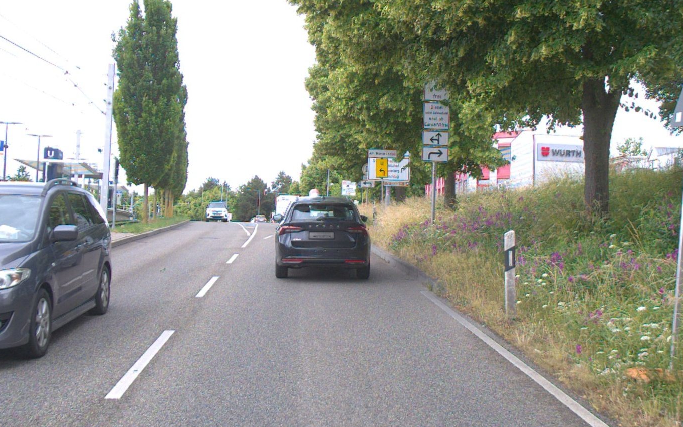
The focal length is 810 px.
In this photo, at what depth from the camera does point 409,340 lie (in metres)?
8.70

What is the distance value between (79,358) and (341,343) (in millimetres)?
2608

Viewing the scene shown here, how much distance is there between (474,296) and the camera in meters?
11.4

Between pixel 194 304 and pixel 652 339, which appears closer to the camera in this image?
pixel 652 339

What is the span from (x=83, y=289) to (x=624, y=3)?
7.75m

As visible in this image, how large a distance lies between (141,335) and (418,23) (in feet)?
23.0

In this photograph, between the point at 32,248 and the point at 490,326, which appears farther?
the point at 490,326

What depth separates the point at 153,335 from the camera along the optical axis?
28.9 ft

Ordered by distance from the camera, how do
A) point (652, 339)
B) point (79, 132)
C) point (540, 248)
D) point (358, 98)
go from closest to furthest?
1. point (652, 339)
2. point (540, 248)
3. point (358, 98)
4. point (79, 132)

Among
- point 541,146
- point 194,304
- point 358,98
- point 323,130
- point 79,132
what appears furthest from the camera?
point 541,146

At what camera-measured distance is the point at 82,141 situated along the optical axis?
225ft

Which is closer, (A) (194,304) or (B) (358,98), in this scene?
(A) (194,304)

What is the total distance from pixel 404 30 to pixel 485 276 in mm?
4095

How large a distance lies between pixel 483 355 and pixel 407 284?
6.18 meters

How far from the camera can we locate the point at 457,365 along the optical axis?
7.41 metres

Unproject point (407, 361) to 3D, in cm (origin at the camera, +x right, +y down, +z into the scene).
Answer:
(61, 131, 757)

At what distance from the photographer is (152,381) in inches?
259

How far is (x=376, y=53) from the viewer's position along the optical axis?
15246 millimetres

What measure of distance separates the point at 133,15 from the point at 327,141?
1196 cm

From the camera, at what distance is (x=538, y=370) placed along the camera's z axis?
731 centimetres

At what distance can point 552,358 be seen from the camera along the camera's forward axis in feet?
25.5

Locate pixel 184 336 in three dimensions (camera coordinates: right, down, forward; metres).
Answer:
(-1.70, 1.27, 8.72)

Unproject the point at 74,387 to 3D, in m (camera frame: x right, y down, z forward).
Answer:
(-2.13, 1.32, 6.42)
